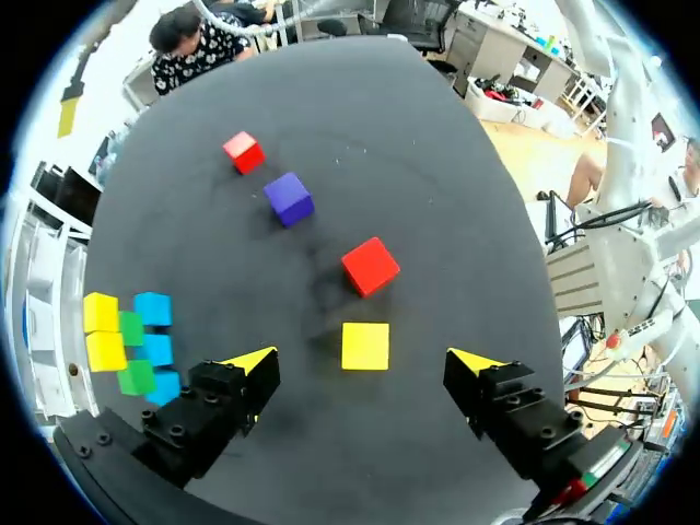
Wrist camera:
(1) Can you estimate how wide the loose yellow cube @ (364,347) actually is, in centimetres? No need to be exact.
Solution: 3
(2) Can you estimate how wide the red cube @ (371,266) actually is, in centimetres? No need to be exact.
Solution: 3
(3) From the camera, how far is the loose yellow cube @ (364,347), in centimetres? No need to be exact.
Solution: 14
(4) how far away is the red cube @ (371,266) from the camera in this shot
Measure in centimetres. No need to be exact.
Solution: 15
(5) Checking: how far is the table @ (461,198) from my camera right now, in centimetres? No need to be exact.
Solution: 21
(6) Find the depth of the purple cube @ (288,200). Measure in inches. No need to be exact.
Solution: 7
